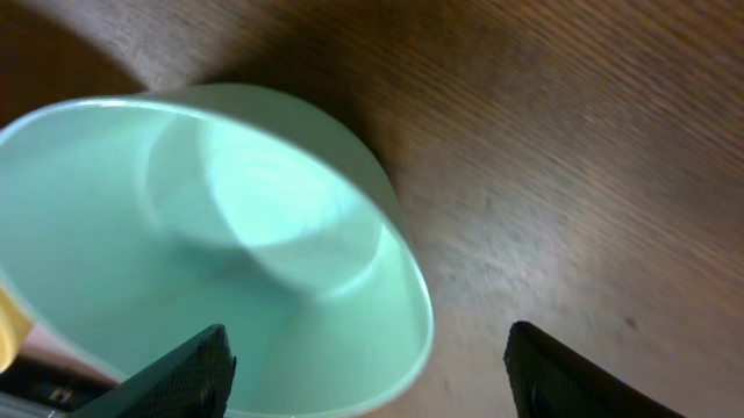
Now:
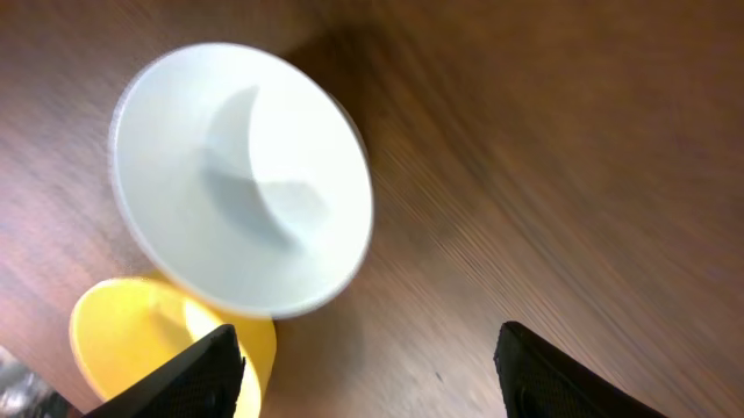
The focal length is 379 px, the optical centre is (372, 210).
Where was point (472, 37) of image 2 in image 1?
out of view
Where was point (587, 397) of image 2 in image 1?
on the gripper
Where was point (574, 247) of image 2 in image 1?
out of view
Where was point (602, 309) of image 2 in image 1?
out of view
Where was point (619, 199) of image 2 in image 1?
out of view
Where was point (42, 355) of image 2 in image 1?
out of view
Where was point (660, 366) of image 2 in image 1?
out of view
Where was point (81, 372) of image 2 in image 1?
out of view
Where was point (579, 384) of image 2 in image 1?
on the gripper
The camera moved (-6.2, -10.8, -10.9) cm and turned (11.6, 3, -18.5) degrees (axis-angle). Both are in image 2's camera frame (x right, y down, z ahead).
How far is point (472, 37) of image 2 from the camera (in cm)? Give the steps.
In image 1: out of view, so can't triangulate
Estimated depth ≈ 16.4 cm
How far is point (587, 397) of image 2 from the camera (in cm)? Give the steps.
In image 1: it moves with the camera, so can't triangulate
Estimated depth ≈ 5.9 cm
